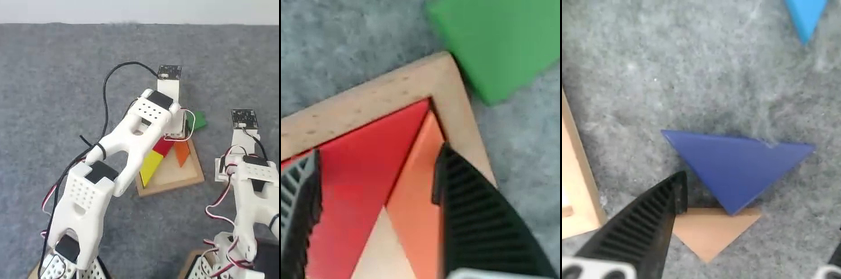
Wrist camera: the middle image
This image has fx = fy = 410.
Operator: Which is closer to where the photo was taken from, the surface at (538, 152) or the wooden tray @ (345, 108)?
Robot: The wooden tray @ (345, 108).
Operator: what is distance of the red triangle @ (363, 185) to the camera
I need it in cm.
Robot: 12.8 cm.
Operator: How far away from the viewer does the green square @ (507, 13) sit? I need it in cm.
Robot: 11.9 cm.
